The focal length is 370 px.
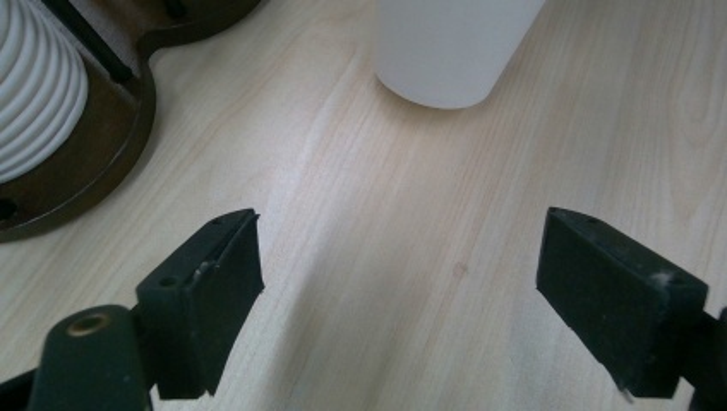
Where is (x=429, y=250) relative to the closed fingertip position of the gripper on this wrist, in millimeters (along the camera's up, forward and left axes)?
(-10, 33, -16)

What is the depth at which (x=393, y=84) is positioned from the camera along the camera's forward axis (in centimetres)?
15.2

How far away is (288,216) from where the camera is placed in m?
0.148

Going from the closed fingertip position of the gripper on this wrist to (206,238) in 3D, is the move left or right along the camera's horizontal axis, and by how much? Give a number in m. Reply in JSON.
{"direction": "left", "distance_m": 0.043}

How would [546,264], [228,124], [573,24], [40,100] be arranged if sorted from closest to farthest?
1. [546,264]
2. [40,100]
3. [228,124]
4. [573,24]

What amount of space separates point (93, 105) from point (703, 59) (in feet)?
0.927

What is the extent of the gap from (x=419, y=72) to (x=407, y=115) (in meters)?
0.027

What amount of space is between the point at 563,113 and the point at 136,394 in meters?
0.185

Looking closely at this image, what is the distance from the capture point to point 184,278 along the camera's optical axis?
64 mm

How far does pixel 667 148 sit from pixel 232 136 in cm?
19.4

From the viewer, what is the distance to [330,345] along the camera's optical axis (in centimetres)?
13.3

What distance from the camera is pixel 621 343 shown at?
0.226 ft

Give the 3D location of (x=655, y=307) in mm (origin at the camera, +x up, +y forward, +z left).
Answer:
(-17, 62, -49)

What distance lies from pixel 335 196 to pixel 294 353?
6.1cm

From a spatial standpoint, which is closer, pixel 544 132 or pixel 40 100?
pixel 40 100

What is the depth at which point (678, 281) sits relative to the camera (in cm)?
6.2

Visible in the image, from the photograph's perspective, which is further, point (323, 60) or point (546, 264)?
point (323, 60)

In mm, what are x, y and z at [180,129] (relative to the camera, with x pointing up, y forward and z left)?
(32, 157, 78)

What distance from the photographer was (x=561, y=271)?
0.086 meters

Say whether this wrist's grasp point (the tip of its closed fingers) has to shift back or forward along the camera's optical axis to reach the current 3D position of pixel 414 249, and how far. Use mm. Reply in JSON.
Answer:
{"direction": "forward", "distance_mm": 33}

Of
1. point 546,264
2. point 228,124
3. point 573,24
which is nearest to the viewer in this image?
point 546,264

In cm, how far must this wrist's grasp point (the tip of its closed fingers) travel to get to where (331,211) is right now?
4.3

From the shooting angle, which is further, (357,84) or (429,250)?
(357,84)

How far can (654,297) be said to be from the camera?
0.062 metres

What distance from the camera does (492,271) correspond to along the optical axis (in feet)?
0.476

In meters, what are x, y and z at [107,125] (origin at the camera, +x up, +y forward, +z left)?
(0.031, 0.144, 0.100)

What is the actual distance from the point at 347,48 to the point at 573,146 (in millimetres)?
112
